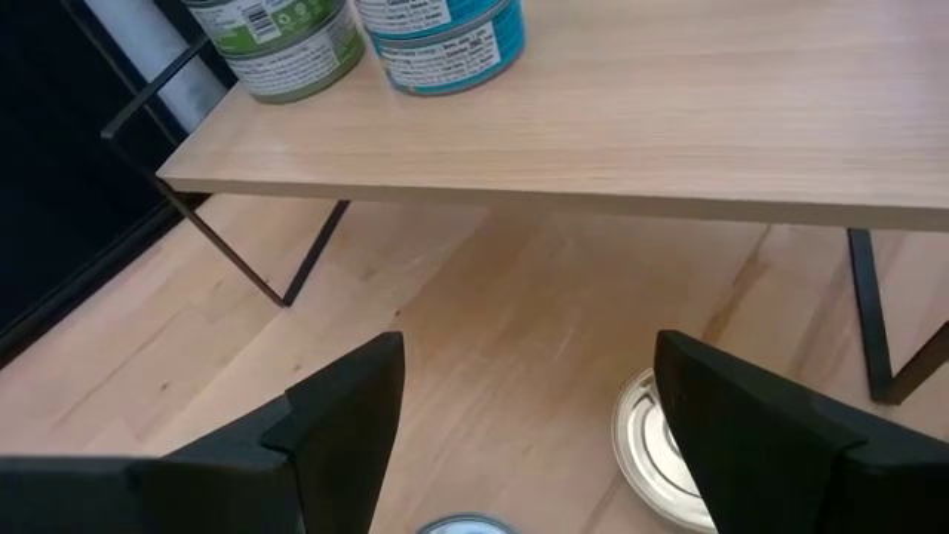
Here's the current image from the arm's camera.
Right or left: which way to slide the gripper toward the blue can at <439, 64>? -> left
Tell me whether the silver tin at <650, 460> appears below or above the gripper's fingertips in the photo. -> below
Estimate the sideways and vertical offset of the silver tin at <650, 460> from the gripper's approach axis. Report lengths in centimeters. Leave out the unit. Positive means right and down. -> +7.1, +10.5
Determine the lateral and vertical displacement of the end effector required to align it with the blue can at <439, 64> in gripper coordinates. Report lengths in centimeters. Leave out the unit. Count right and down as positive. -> -3.0, -7.1
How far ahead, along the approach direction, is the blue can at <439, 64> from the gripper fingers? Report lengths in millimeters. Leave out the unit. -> 165
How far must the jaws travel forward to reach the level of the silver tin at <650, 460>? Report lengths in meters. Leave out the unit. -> 0.086
